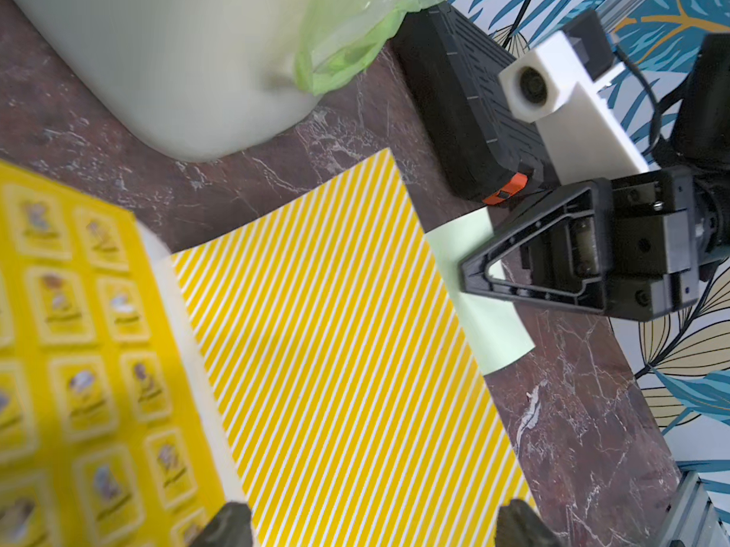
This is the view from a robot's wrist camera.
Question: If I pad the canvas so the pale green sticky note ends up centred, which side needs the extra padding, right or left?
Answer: Right

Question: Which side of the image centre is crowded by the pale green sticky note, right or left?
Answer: Right

